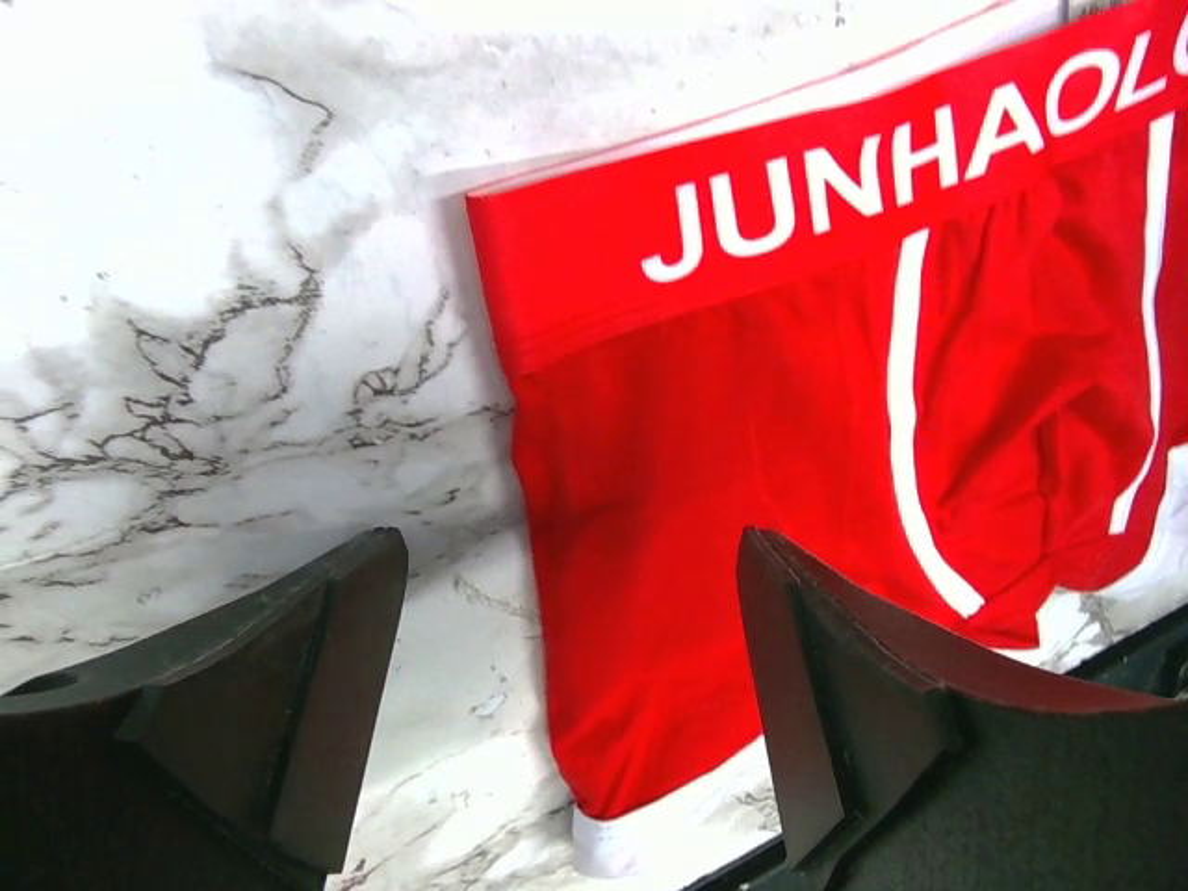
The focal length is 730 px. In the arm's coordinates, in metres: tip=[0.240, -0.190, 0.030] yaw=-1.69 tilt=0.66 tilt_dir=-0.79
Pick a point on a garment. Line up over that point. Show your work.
Garment: pixel (877, 329)
Going straight down, the gripper lands at: (538, 515)
Error right in the image ~ 0.095 m
Error up in the image ~ 0.033 m
Image right, in the arm's axes = (cos(yaw), sin(yaw)) = (cos(-1.69), sin(-1.69)) = (-0.119, -0.993)
Image up, in the arm's axes = (-sin(yaw), cos(yaw)) = (0.993, -0.119)
Move = error right * image right + error up * image up = 0.095 * (-0.119, -0.993) + 0.033 * (0.993, -0.119) = (0.021, -0.098) m
New position = tip + move = (0.240, -0.190) + (0.021, -0.098) = (0.261, -0.288) m
Distance to move = sqrt(0.021**2 + (-0.098)**2) = 0.100 m
Lined up before moving (within 0.02 m)? 0.100 >= 0.02, so no
